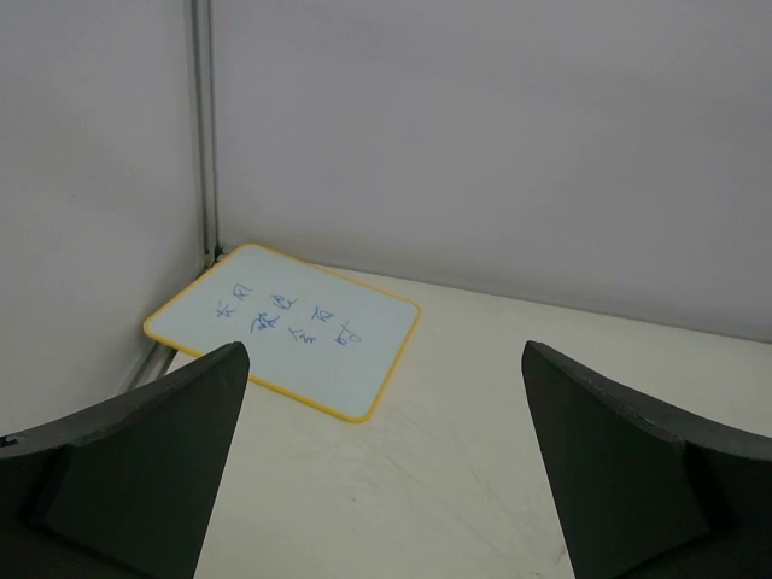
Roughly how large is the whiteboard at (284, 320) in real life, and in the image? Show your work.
Physical span ≈ 34.2 cm
Edges: (194, 282), (393, 367)
Span in pixels = √((393 - 194)² + (367 - 282)²) = 216 px
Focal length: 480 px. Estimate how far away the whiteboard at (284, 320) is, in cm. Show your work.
Distance from the camera = focal length · physical span / span in pixels = 480 · 34.2 / 216 = 76.0 cm
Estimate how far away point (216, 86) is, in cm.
72.0
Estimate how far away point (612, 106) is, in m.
0.698
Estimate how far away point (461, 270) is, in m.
0.890
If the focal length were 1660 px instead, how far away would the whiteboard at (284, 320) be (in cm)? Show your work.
Distance from the camera = focal length · physical span / span in pixels = 1660 · 34.2 / 216 = 262.8 cm
